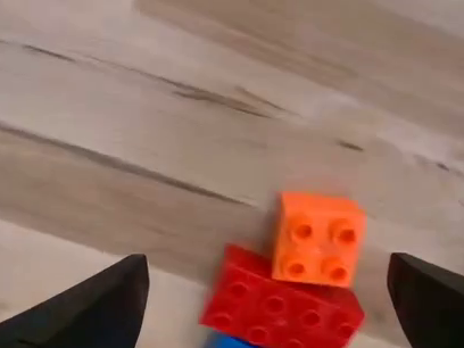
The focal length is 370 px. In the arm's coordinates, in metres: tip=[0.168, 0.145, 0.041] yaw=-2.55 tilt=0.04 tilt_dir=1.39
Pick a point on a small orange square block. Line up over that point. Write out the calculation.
Small orange square block: pixel (320, 234)
Spot straight below the gripper: (266, 198)
Error right in the picture ≈ 0.020 m
Error up in the picture ≈ -0.006 m
Picture right, in the arm's axes = (cos(yaw), sin(yaw)) = (cos(-2.55), sin(-2.55)) = (-0.830, -0.558)
Picture up, in the arm's axes = (-sin(yaw), cos(yaw)) = (0.558, -0.830)
Move = error right × picture right + error up × picture up = 0.020 × (-0.830, -0.558) + (-0.006) × (0.558, -0.830) = (-0.020, -0.006) m
New position = tip + move = (0.168, 0.145) + (-0.020, -0.006) = (0.148, 0.139) m
Length of the move = √((-0.020)² + (-0.006)²) = 0.021 m
Lined up to begin with (within 0.02 m)? 0.021 ≥ 0.02, so no
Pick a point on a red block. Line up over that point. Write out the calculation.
Red block: pixel (297, 319)
Spot straight below the gripper: (266, 198)
Error right in the picture ≈ 0.013 m
Error up in the picture ≈ -0.044 m
Picture right, in the arm's axes = (cos(yaw), sin(yaw)) = (cos(-2.55), sin(-2.55)) = (-0.830, -0.558)
Picture up, in the arm's axes = (-sin(yaw), cos(yaw)) = (0.558, -0.830)
Move = error right × picture right + error up × picture up = 0.013 × (-0.830, -0.558) + (-0.044) × (0.558, -0.830) = (-0.035, 0.029) m
New position = tip + move = (0.168, 0.145) + (-0.035, 0.029) = (0.133, 0.174) m
Length of the move = √((-0.035)² + 0.029²) = 0.045 m
Lined up to begin with (within 0.02 m)? 0.045 ≥ 0.02, so no
